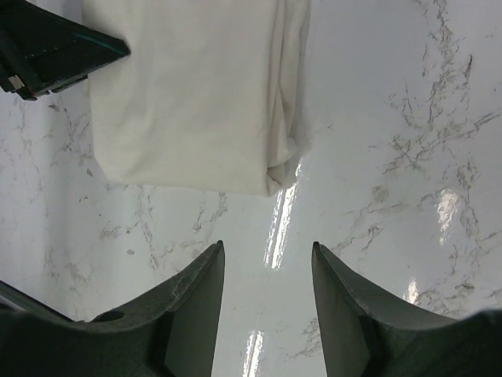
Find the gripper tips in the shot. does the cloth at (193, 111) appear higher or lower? The cloth at (193, 111) is higher in the shot.
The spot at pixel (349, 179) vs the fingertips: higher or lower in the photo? In the photo, the spot at pixel (349, 179) appears higher than the fingertips.
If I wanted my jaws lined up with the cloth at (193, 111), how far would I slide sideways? Should be 5.9 centimeters to the left.
